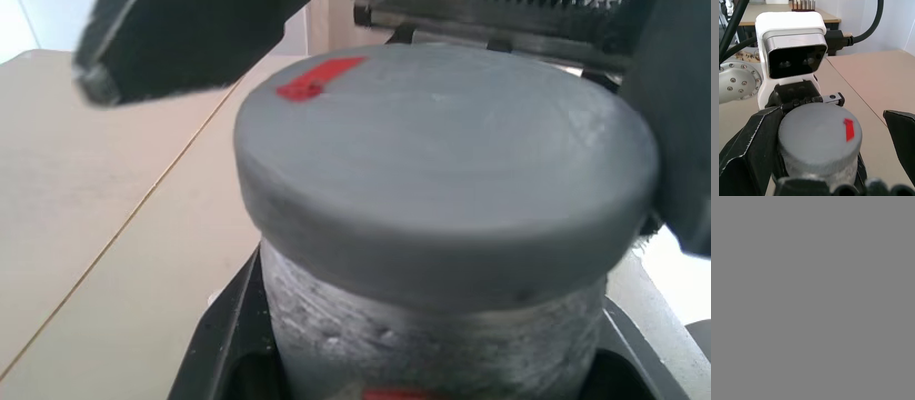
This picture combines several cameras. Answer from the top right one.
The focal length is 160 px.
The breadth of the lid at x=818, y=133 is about 4cm.
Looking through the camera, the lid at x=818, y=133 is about 8cm away.
